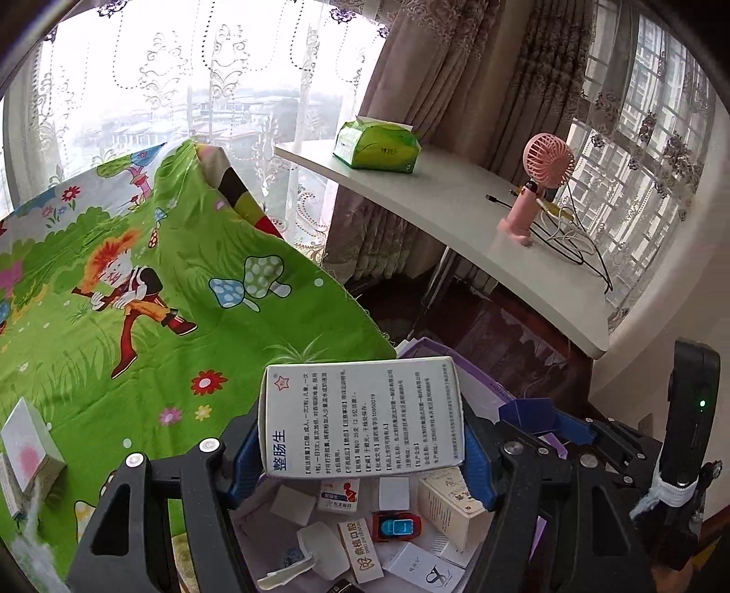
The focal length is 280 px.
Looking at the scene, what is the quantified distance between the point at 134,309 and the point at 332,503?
1.062 feet

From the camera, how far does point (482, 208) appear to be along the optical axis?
450 millimetres

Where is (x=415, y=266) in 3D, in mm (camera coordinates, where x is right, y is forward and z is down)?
(255, 1269, -227)

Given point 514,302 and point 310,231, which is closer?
point 310,231

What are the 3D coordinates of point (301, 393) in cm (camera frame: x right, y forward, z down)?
(-1.9, 8.7, 2.5)

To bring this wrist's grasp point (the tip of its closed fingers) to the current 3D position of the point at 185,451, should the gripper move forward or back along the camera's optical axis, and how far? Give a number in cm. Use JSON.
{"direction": "forward", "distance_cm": 5.3}

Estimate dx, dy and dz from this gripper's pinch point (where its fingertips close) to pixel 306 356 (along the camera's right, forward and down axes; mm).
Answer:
(-54, 149, 6)

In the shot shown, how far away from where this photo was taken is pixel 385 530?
0.773 ft

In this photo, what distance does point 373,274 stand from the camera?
3.942ft

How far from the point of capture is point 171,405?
0.683 ft

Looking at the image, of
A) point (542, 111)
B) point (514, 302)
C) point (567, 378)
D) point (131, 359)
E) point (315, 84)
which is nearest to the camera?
point (131, 359)

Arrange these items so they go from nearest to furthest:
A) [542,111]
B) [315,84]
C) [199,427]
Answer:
[199,427] < [315,84] < [542,111]

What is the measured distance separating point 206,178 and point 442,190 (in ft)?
1.293

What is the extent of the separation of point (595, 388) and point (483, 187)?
1.176m

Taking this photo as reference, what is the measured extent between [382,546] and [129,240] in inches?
21.59

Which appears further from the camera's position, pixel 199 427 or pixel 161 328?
pixel 161 328

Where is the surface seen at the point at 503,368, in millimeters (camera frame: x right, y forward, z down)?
(715, 1253, 263)

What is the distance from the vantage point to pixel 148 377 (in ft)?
0.722

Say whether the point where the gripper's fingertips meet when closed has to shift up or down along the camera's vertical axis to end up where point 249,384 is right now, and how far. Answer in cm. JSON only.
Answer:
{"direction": "down", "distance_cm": 3.1}

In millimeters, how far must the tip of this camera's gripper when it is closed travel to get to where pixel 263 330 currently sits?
171

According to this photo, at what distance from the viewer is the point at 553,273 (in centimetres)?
34.8

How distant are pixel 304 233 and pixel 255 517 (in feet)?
2.900

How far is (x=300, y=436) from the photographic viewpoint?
0.081 m

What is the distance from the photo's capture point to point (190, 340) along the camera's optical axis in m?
0.262

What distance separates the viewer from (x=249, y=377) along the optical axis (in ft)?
0.823

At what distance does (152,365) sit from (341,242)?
83.5 centimetres

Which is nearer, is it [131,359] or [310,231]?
[131,359]
